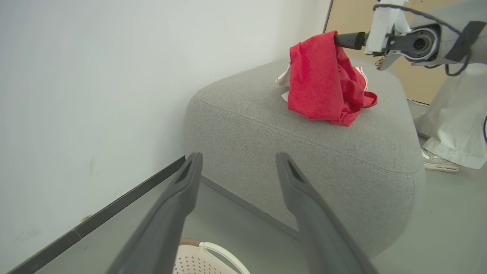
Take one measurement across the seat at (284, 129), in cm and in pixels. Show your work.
True span ≈ 49.8 cm
Opposite edges: (194, 95), (423, 181)
Span in the image = sqrt((423 - 194)^2 + (181 - 95)^2) = 245 px
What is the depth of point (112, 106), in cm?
42.1
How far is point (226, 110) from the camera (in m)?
0.42
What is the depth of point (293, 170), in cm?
9.1
